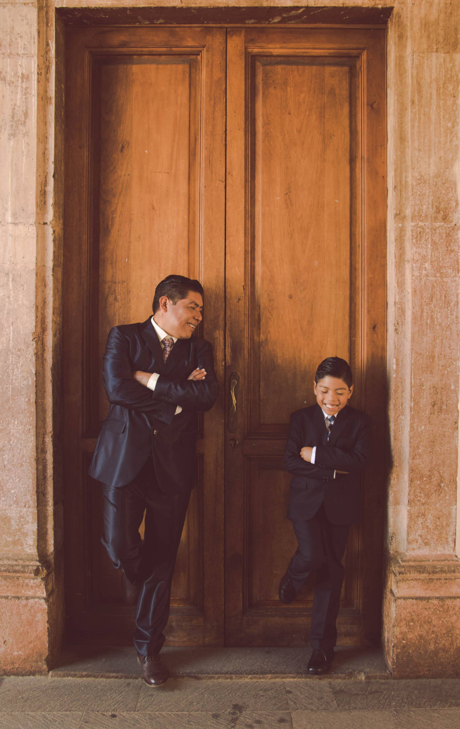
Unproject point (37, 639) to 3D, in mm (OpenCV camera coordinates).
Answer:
(-1110, 1584, 2521)

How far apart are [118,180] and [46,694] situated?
301cm

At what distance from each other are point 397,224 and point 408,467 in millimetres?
1429

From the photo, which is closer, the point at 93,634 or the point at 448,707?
the point at 448,707

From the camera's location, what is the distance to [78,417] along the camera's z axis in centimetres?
278

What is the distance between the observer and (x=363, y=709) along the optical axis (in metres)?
2.30

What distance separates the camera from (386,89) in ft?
8.91

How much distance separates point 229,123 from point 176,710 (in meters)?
3.34

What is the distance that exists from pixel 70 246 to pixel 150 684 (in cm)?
259

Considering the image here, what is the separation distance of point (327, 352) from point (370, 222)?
851 millimetres

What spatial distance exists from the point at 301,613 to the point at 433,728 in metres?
0.86

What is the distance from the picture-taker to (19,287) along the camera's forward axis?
2541 millimetres

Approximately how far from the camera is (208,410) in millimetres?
2607

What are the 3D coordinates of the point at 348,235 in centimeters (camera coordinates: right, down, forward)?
(75, -82, 279)

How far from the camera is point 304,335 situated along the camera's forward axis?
279 cm

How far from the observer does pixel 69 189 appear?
2758 mm

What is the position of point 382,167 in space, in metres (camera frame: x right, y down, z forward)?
(0.95, -1.23, 2.74)

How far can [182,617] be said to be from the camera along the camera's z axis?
2787 mm

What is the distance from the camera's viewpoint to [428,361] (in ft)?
8.37
